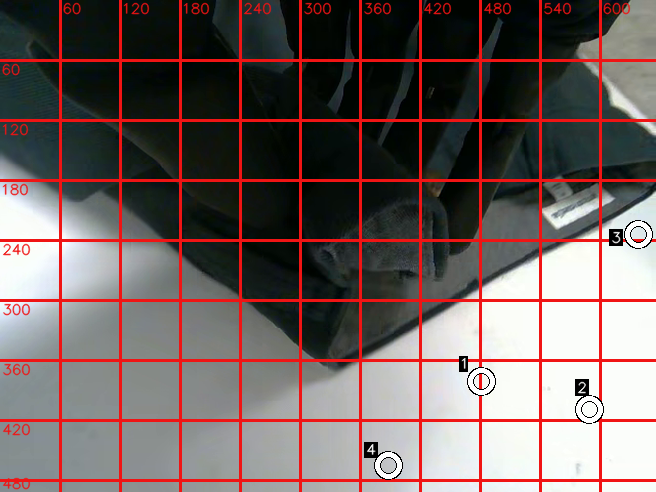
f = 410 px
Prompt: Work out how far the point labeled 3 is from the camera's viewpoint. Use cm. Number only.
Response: 33.3

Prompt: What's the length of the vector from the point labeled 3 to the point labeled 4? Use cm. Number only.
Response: 31.9

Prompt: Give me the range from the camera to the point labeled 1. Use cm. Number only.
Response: 17.8

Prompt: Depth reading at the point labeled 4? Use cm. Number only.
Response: 14.0

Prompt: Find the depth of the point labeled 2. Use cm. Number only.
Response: 19.9

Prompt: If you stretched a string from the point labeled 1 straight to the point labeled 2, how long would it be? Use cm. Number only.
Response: 6.9

